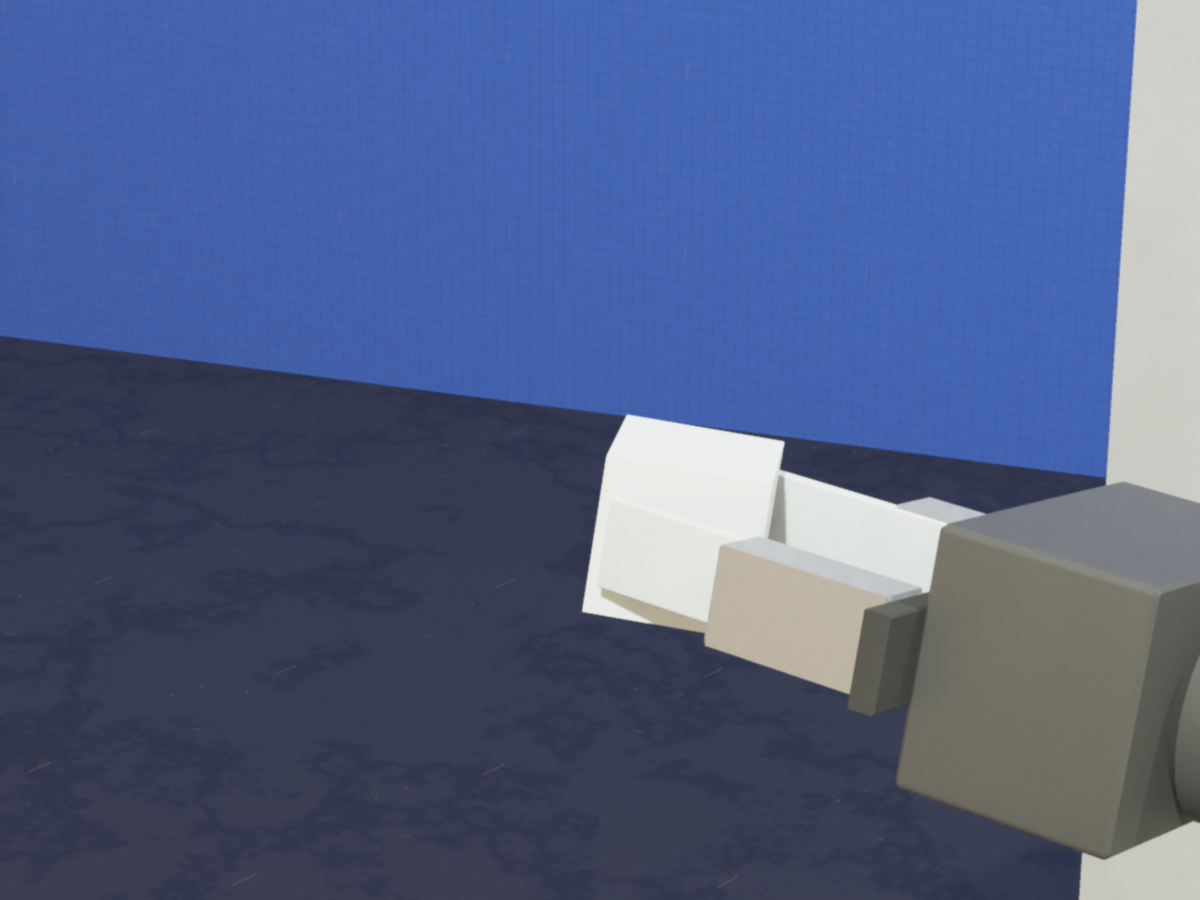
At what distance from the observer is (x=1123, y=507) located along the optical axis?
0.699m

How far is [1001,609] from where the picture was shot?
0.655 metres

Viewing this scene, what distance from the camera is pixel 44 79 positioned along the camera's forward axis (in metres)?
3.631

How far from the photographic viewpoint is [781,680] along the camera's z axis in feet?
9.772

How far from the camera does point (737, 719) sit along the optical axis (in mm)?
2909

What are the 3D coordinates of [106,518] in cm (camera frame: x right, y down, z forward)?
(-46.7, 6.5, 329.8)

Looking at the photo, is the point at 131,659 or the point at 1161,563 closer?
the point at 1161,563

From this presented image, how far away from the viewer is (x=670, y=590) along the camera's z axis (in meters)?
0.708

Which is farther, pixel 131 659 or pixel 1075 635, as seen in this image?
pixel 131 659

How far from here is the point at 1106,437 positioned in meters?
3.390

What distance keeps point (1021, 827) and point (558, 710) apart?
2.273 metres

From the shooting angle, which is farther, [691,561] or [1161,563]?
[691,561]

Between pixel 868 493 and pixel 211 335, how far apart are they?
2.481 feet

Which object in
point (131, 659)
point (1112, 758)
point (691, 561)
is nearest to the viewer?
point (1112, 758)

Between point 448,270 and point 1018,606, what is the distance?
115.01 inches

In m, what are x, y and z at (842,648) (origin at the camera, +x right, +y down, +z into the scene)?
(0.047, 0.038, 0.673)

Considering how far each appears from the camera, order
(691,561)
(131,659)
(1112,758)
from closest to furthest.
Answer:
1. (1112,758)
2. (691,561)
3. (131,659)

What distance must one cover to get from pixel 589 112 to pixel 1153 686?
282.6 cm

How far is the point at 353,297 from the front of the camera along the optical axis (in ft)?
11.826

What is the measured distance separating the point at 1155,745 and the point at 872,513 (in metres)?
0.112

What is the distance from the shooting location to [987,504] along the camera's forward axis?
3341 mm

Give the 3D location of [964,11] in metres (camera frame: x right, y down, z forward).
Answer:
(0.344, -0.413, 3.283)

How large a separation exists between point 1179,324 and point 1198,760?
798mm
